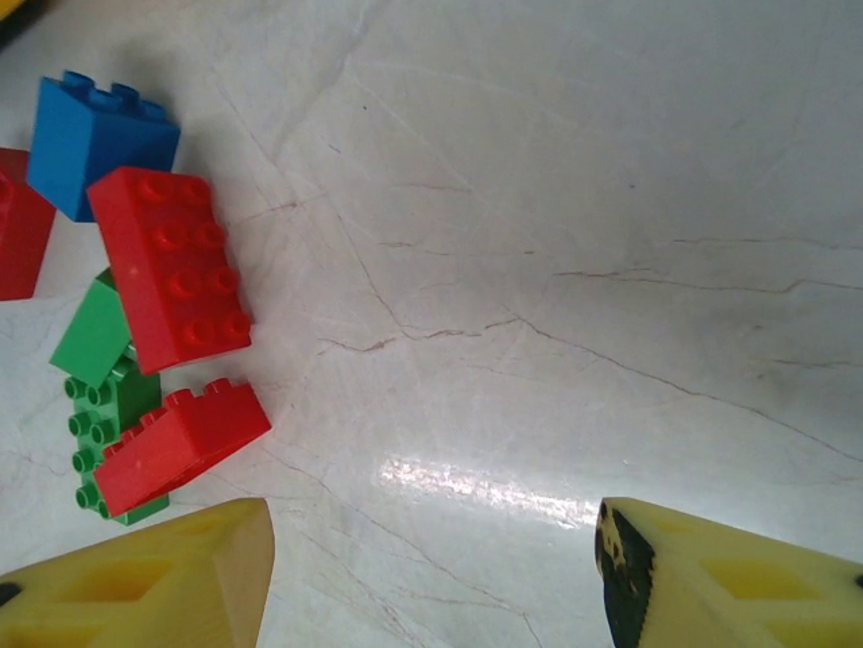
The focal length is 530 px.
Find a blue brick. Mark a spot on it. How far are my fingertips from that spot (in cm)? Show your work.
Where the fingertips would meet: at (433, 525), depth: about 9.3 cm
Blue brick: at (101, 142), depth: about 17.1 cm
Forward = object depth - fingertip depth = 17.1 - 9.3 = 7.8 cm
Right of the fingertips: about -10.7 cm
Down from the fingertips: about -9.5 cm
Straight-line distance = sqrt(forward^2 + right^2 + down^2) = sqrt(7.8^2 + (-10.7)^2 + (-9.5)^2) = 16.3 cm
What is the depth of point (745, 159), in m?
0.11
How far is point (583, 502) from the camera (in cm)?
13.9
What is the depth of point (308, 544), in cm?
19.2
